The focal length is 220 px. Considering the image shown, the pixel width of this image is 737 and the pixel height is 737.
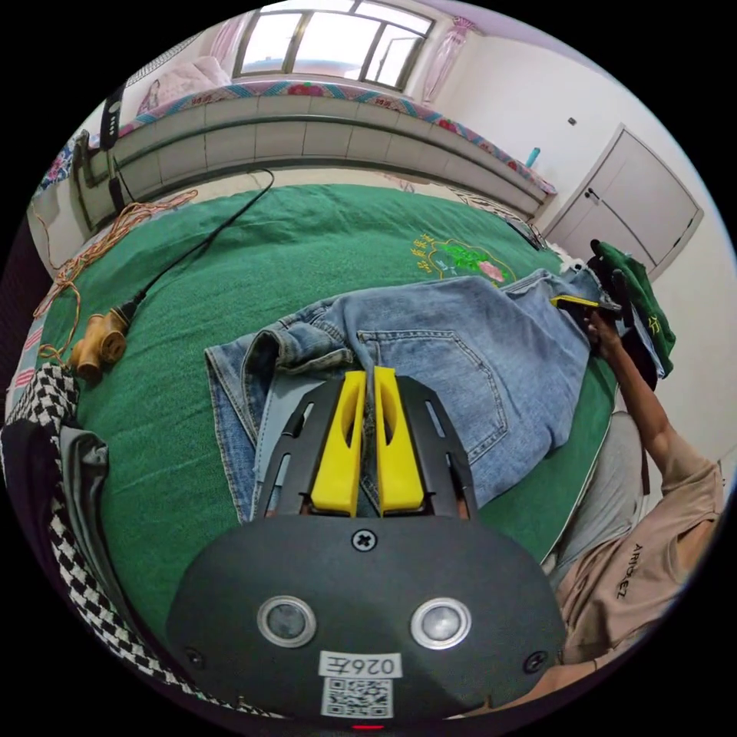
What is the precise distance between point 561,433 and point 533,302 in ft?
1.01

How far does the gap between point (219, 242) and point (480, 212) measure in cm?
77.5

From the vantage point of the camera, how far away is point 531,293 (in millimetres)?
406

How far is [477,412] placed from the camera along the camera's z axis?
0.694 ft

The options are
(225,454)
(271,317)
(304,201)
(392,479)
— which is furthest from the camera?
(304,201)

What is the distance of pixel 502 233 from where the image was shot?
54.5 cm

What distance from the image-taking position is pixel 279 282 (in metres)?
0.24

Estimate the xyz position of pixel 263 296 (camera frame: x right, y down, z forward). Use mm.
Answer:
(-127, -92, 227)

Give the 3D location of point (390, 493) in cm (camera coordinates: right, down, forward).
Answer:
(0.6, 3.8, 6.4)

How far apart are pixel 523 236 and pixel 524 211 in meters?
1.78

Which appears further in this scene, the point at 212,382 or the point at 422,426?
the point at 212,382

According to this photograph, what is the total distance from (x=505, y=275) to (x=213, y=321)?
547mm

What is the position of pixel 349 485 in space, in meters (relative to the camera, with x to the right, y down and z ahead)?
(-0.007, 0.037, 0.067)

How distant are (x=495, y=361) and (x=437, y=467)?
242 millimetres

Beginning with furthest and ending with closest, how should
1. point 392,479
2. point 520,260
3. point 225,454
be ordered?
1. point 520,260
2. point 225,454
3. point 392,479

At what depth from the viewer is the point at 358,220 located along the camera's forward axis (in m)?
0.34

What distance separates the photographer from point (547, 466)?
0.723ft

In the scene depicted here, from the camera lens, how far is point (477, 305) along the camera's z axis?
0.28m

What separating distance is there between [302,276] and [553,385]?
15.56 inches

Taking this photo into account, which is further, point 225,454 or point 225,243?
point 225,243

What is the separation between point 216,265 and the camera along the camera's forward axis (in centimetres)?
23.6

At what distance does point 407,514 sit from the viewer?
6.2 cm

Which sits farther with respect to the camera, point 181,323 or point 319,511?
point 181,323
